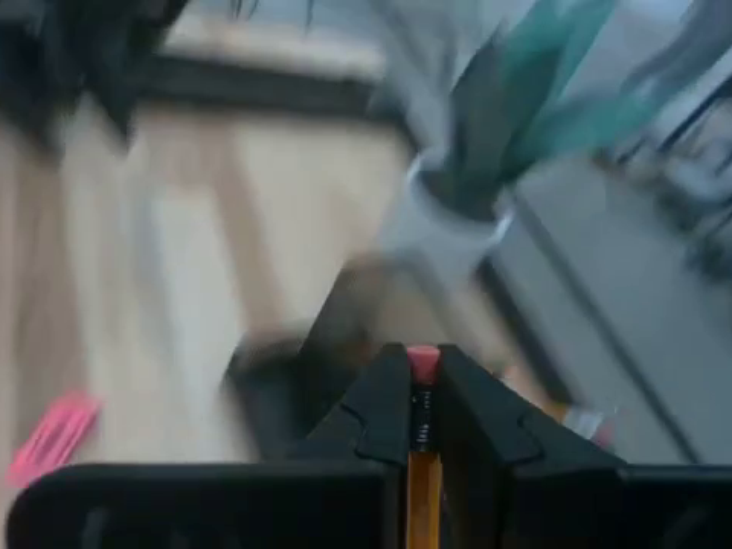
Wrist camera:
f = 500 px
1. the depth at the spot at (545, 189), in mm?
Close to 2332 mm.
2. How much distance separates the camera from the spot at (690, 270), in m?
Estimated at 2.384 m.
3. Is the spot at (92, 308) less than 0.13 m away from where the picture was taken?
no
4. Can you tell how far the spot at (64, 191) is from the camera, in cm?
Depth: 34.6 cm.
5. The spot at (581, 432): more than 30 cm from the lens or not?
yes
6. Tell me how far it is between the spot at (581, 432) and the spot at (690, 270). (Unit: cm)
roughly 245.9 cm
